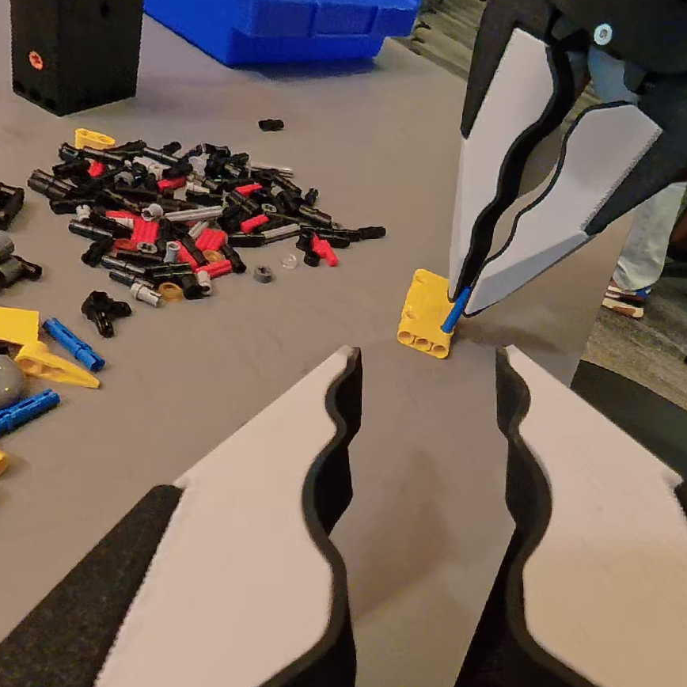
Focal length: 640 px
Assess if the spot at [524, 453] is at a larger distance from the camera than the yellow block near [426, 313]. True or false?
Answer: False.
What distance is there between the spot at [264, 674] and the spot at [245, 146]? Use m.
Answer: 0.341 metres.
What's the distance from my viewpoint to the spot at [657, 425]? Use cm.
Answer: 39.2 centimetres.
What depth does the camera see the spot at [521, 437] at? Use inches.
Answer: 3.9 inches.
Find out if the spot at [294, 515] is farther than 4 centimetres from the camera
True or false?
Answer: True.
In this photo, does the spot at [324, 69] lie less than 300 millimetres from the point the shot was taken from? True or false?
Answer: False.
